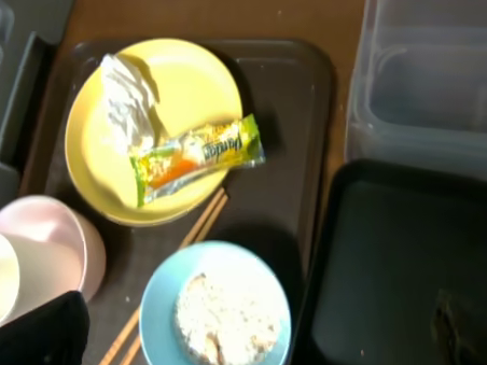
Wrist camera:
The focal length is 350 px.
1. How far forward, along the gripper's axis, is the light blue bowl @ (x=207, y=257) from the tips of the jaws? I need it in millimeters. Digits only.
181
2. The light blue bowl, relative to the gripper: left side or right side?
left
